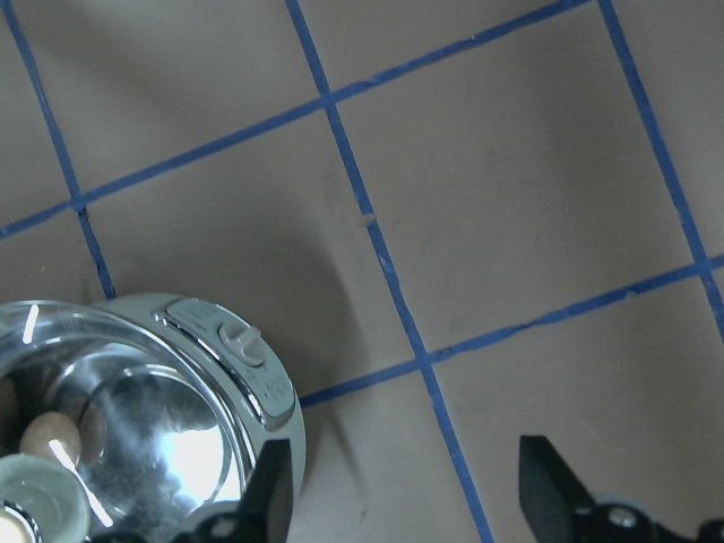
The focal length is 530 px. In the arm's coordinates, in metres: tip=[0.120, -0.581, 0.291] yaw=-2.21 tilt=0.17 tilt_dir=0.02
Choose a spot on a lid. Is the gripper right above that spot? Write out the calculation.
Lid: pixel (102, 398)
Going straight down, the gripper lands at: (415, 345)
Gap right in the picture ≈ -0.253 m
Gap up in the picture ≈ -0.034 m
Picture right, in the arm's axes = (cos(yaw), sin(yaw)) = (cos(-2.21), sin(-2.21)) = (-0.597, -0.803)
Picture up, in the arm's axes = (-sin(yaw), cos(yaw)) = (0.803, -0.597)
Move = gap right × picture right + gap up × picture up = -0.253 × (-0.597, -0.803) + (-0.034) × (0.803, -0.597) = (0.124, 0.223) m
New position = tip + move = (0.120, -0.581) + (0.124, 0.223) = (0.244, -0.358) m
Length of the move = √(0.124² + 0.223²) = 0.255 m
Lined up (within 0.02 m)? 0.255 ≥ 0.02, so no
